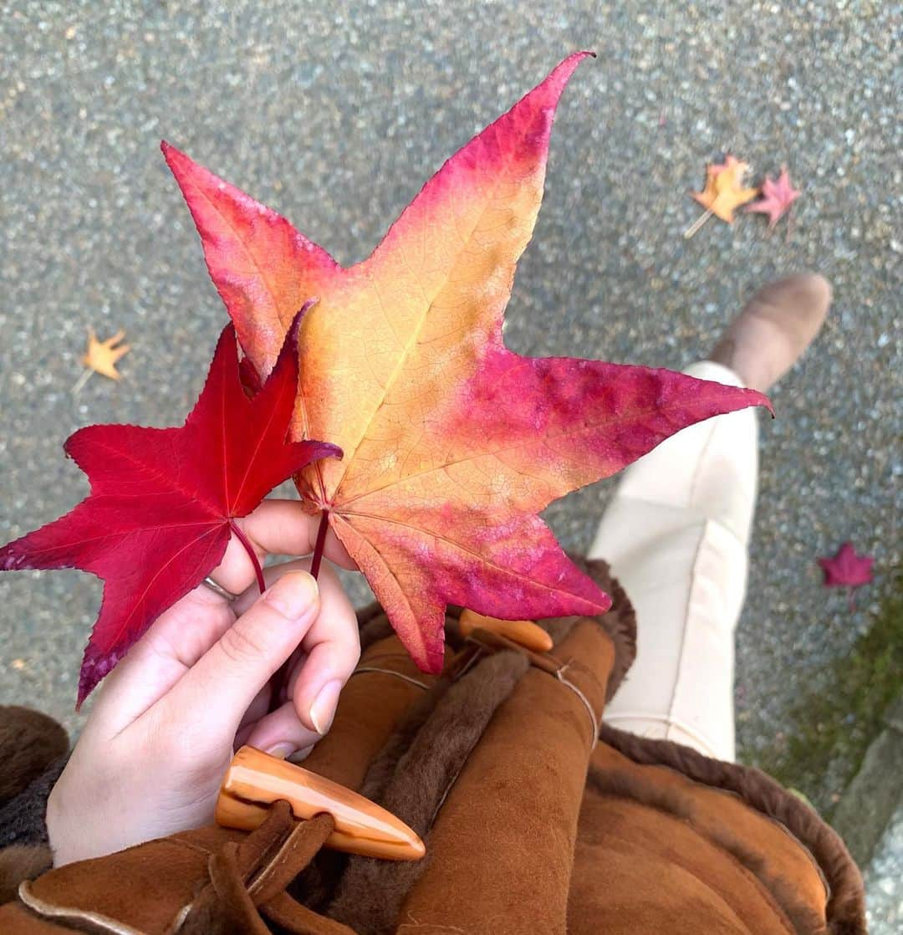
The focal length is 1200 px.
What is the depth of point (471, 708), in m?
0.440
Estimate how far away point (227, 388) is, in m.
0.332
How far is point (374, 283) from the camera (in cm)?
34.6
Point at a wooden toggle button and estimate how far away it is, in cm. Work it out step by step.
Location: (311, 801)
Endpoints: (226, 775), (425, 848)
Apparent size = sqrt((425 - 226)**2 + (848 - 775)**2) = 212 px
True size ~ 6.0 cm
Depth = focal length * true size / apparent size = 1200 * 6.0 / 212 = 34.0 cm
